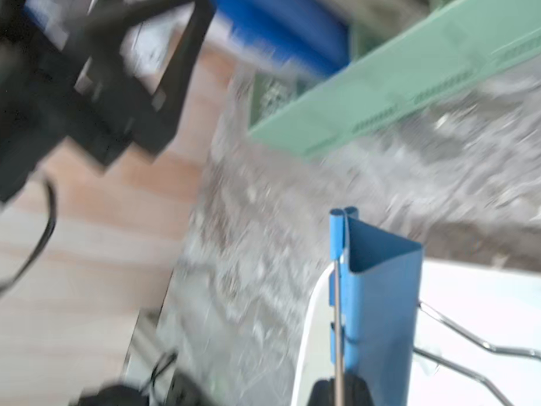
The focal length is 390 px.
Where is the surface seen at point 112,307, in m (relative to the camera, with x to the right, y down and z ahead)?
(-0.265, 0.166, 0.763)

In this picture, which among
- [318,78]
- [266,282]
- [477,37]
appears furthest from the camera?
[266,282]

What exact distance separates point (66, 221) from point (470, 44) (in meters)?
0.663

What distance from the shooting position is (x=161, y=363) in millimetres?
691

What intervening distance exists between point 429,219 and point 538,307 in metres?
0.108

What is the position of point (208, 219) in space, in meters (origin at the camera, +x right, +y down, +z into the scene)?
(-0.096, 0.023, 0.681)

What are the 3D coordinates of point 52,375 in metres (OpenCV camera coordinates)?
(-0.343, 0.258, 0.735)

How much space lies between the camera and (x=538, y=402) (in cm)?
22.7

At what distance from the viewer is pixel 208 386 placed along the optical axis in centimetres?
55.8

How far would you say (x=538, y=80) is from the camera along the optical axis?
263 millimetres

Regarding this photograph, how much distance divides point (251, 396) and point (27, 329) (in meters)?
0.423

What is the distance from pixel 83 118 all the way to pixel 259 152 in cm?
40.5

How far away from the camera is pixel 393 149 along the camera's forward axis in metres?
0.373

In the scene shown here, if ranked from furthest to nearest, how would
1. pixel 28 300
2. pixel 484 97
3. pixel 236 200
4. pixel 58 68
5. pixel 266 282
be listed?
pixel 28 300, pixel 236 200, pixel 266 282, pixel 484 97, pixel 58 68

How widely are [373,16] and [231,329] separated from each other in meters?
0.401

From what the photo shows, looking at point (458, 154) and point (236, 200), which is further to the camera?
point (236, 200)

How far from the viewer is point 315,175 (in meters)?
0.469

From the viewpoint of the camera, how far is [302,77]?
0.377 metres

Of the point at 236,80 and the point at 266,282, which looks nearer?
the point at 266,282

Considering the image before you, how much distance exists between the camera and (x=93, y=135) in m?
0.204

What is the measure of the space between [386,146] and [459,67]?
0.109 meters

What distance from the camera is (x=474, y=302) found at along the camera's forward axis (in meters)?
0.274

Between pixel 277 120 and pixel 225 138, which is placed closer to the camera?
pixel 277 120
